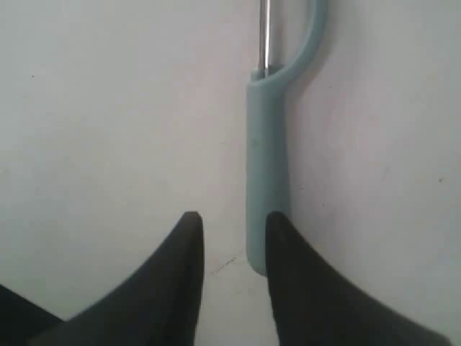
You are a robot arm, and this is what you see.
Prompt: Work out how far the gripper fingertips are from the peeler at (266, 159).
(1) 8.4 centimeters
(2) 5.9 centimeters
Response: 2

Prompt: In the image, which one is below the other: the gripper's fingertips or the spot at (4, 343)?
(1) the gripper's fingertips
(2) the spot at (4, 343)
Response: 2

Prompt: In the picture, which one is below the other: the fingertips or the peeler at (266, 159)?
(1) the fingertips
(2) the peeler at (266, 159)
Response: 1

